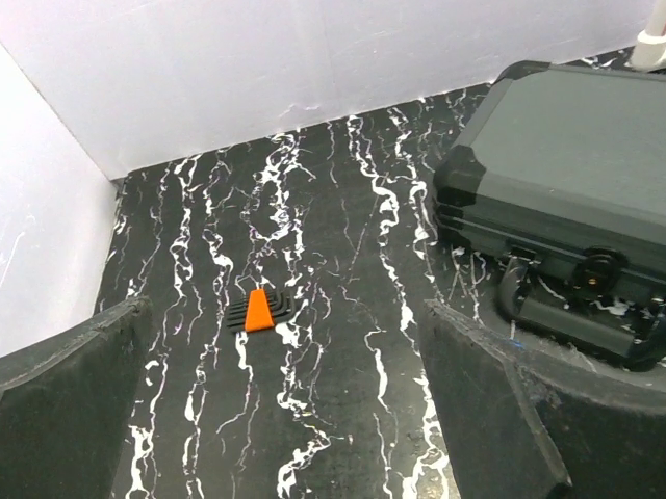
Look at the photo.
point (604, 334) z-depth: 40 centimeters.
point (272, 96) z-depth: 66 centimeters.
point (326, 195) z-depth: 60 centimeters.
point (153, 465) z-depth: 42 centimeters.
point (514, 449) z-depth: 9 centimeters.
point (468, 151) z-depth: 45 centimeters.
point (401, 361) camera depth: 44 centimeters.
